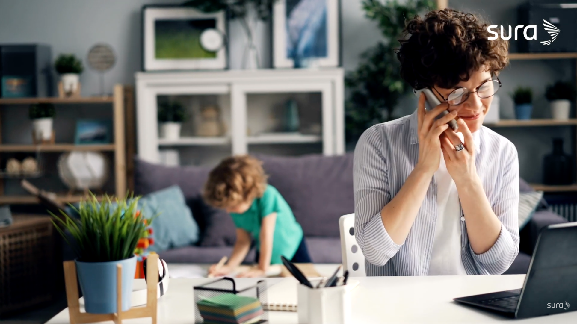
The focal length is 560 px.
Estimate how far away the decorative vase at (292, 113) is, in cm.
368.9
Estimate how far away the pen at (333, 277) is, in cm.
95.2
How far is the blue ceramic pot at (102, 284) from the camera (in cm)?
96.6
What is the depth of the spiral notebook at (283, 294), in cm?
116.8
